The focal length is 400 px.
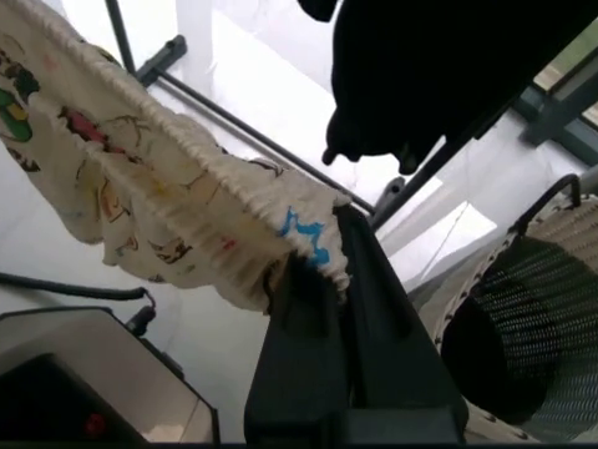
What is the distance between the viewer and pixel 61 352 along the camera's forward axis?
580mm

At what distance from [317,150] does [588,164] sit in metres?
0.831

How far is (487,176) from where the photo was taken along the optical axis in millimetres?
1137

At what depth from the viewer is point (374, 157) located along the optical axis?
1.081 metres

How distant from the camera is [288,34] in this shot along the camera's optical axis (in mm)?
1176

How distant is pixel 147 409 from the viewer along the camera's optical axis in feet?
1.887

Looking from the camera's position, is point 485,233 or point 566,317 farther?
point 485,233

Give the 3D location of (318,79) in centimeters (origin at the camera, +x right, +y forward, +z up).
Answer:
(5.6, 114.0, 41.0)

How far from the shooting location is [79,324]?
60.0 centimetres

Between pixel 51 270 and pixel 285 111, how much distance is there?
0.670 meters

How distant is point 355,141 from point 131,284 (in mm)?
559

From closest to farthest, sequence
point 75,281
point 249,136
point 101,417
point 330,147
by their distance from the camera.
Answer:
point 101,417 → point 330,147 → point 75,281 → point 249,136

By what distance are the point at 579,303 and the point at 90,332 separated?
0.895 meters

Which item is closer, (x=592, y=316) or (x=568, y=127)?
(x=592, y=316)

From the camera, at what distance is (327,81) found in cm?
114.3

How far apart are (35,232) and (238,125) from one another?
51.6 centimetres

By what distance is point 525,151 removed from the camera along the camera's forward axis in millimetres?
1189

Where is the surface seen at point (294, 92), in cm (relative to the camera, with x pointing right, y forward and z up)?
(-1.0, 110.7, 36.1)

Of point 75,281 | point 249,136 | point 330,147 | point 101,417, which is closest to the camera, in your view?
point 101,417

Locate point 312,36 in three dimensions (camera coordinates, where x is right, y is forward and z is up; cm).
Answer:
(4.0, 118.7, 55.3)

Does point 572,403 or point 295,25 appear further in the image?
point 295,25

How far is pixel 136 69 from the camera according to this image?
1043 millimetres

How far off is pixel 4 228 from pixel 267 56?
2.545 feet
